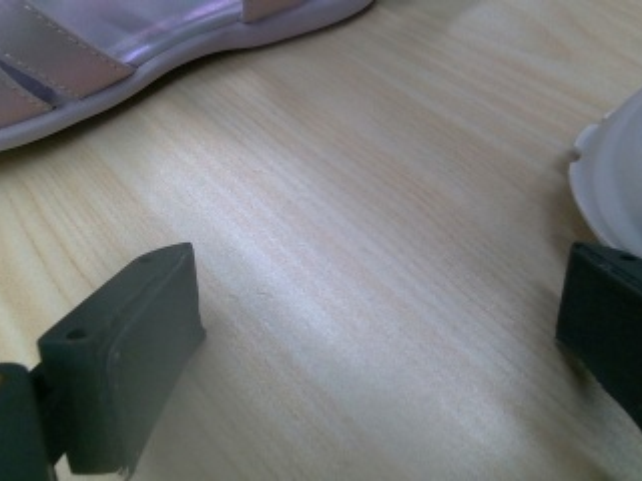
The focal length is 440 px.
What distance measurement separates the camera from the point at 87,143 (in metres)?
0.131

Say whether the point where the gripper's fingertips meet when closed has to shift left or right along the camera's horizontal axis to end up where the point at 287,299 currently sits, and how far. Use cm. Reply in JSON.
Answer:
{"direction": "left", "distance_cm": 2.2}

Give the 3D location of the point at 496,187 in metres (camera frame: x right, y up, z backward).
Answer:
(0.048, 0.015, -0.117)

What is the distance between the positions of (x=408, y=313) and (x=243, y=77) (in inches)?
3.66

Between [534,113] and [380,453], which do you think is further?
[534,113]

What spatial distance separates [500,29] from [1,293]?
0.557 feet

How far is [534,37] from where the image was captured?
5.74 inches

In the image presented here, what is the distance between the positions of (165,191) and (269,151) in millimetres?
31

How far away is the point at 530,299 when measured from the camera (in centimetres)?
10.1

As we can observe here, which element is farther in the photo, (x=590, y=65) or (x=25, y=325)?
(x=590, y=65)

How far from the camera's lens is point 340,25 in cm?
15.2

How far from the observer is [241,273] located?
109 mm

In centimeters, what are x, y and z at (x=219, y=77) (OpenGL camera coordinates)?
(-3.3, 5.3, -14.3)

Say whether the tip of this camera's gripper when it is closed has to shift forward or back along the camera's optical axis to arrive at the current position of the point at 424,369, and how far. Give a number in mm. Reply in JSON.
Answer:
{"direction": "back", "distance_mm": 17}

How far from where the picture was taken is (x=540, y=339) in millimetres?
97

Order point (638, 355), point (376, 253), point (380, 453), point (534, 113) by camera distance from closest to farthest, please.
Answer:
point (638, 355) < point (380, 453) < point (376, 253) < point (534, 113)

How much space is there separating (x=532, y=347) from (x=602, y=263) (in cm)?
3.0

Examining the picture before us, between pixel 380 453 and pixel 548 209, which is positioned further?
pixel 548 209

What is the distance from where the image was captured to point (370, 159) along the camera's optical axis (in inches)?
4.87

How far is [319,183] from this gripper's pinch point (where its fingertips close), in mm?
28

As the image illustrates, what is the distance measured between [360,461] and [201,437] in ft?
0.108

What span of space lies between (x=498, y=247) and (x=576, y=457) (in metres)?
0.049

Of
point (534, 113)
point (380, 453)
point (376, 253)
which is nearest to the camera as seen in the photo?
point (380, 453)

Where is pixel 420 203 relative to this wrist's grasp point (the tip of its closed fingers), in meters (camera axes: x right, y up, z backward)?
(0.013, 0.016, -0.004)

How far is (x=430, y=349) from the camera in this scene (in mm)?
97

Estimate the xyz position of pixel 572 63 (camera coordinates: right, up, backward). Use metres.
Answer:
(0.083, 0.059, -0.139)

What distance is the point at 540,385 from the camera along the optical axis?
9.2 cm
